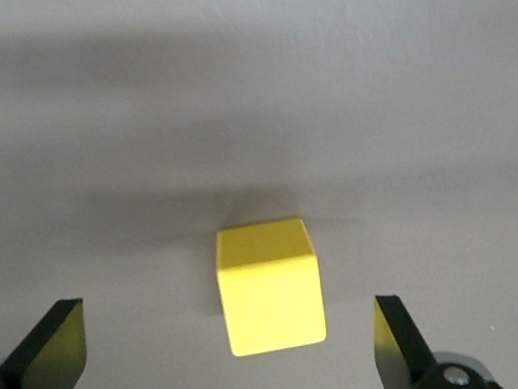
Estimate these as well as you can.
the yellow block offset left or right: 14 millimeters right
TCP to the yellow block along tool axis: 63 millimeters
